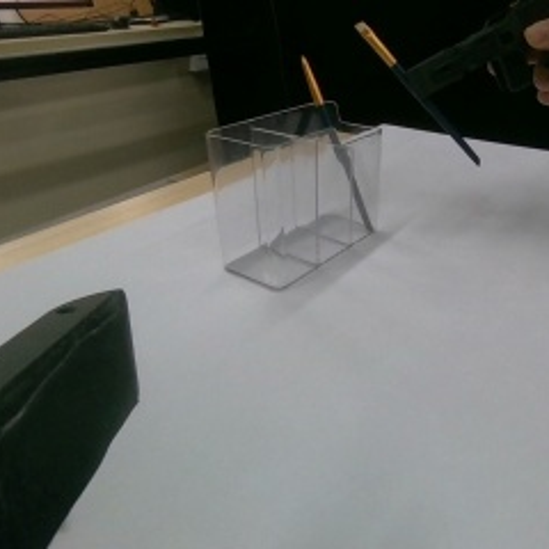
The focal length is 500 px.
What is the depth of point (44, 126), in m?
1.42
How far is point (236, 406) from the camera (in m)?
0.25
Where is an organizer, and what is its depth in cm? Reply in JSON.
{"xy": [298, 195], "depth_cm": 32.0}
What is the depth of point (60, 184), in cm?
150.0
